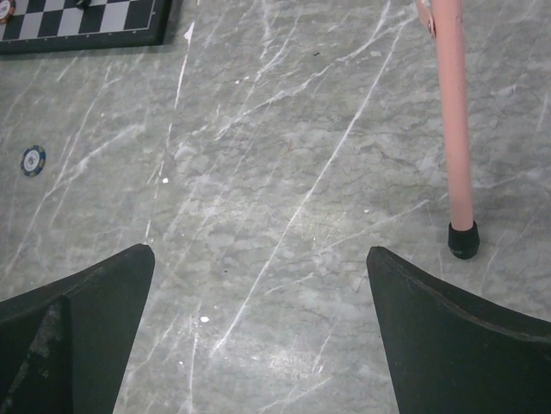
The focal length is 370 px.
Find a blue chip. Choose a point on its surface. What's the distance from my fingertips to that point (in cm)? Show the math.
Where the fingertips would meet: pixel (257, 252), depth ≈ 14.9 cm
Blue chip: pixel (33, 159), depth ≈ 45.7 cm
Forward = object depth − fingertip depth = 45.7 − 14.9 = 30.8 cm
Right of the fingertips ≈ -28.9 cm
Down from the fingertips ≈ -7.4 cm
Total distance = √(forward² + right² + down²) = √(30.8² + (-28.9)² + (-7.4)²) = 42.9 cm
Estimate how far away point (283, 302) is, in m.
0.312
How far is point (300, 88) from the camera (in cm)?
34.0
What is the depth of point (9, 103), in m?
0.498
